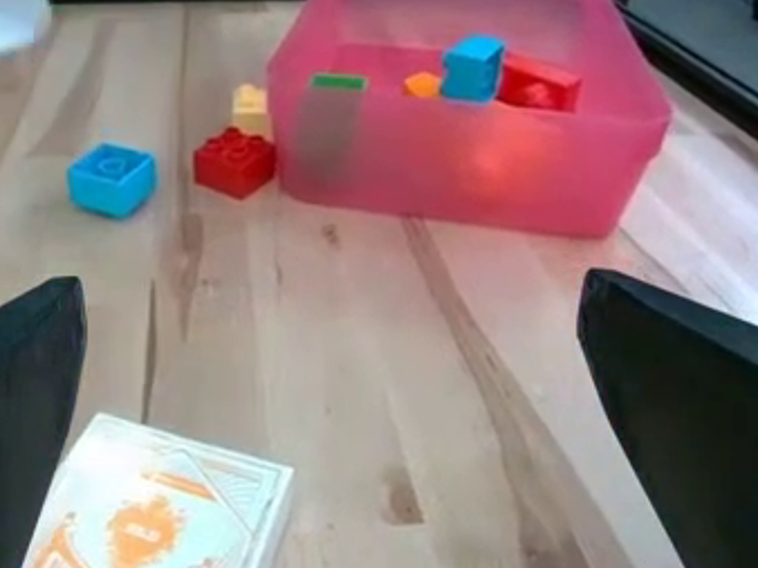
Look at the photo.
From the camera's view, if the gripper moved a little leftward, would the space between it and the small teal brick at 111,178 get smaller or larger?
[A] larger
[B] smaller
B

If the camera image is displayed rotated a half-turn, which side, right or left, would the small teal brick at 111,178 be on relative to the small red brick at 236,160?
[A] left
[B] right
B

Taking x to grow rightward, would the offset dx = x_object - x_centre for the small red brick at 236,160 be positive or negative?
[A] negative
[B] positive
A

